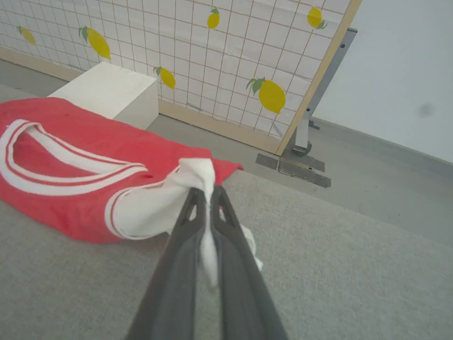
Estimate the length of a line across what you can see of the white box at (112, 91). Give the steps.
True span ≈ 27.5 cm
Edge pixels: (74, 79), (157, 106)
Span in pixels = √((157 − 74)² + (106 − 79)²) = 87 px
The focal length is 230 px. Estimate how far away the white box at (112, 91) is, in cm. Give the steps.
Distance from the camera = focal length × true span ÷ span in pixels = 230 × 27.5 ÷ 87 = 72.7 cm
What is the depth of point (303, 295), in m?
0.19
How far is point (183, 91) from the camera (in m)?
0.78
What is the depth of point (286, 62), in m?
0.59
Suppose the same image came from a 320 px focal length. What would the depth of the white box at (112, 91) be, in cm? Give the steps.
Distance from the camera = focal length × true span ÷ span in pixels = 320 × 27.5 ÷ 87 = 101.1 cm
